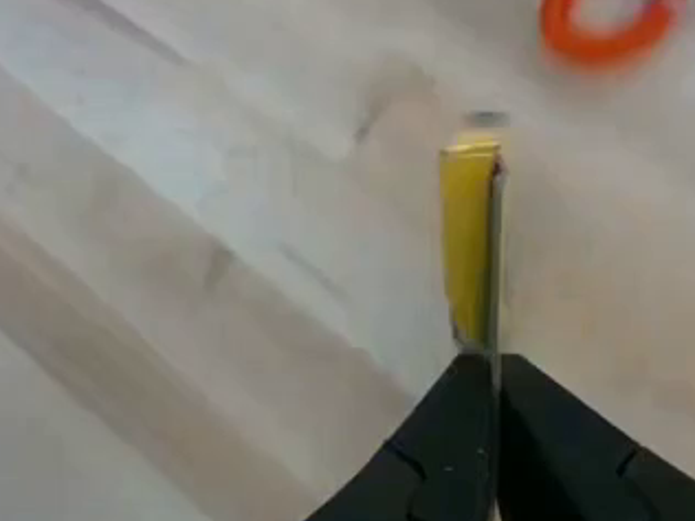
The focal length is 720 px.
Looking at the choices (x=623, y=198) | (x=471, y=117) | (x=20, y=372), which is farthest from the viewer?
(x=20, y=372)

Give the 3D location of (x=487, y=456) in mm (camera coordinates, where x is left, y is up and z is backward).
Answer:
(-14, -20, -73)

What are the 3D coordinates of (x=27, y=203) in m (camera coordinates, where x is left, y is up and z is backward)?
(0.123, 0.022, -0.297)

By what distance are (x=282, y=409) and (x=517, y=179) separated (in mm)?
108

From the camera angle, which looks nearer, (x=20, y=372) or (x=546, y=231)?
(x=546, y=231)

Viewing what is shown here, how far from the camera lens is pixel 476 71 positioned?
0.24 meters

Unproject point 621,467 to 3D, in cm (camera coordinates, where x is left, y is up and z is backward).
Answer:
(-2.7, -2.0, -6.7)

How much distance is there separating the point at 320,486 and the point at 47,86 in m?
0.19

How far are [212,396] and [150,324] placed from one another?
0.120 feet

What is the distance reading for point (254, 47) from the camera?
0.27 m

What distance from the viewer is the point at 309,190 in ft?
0.83

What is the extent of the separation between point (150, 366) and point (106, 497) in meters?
0.05

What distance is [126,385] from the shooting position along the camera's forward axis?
0.27m

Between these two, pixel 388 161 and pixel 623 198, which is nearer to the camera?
pixel 623 198

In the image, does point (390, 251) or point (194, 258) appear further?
point (194, 258)

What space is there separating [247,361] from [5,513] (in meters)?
0.11

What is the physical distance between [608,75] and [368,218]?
0.296 feet

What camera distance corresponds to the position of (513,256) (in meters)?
0.22

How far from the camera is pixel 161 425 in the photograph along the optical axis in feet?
0.84

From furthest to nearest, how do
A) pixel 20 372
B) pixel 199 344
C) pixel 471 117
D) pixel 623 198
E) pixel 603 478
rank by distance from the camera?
pixel 20 372, pixel 199 344, pixel 471 117, pixel 623 198, pixel 603 478

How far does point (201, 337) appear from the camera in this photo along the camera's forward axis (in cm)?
25.7

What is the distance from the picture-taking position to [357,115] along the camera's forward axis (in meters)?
0.25

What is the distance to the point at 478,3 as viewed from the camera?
243 mm
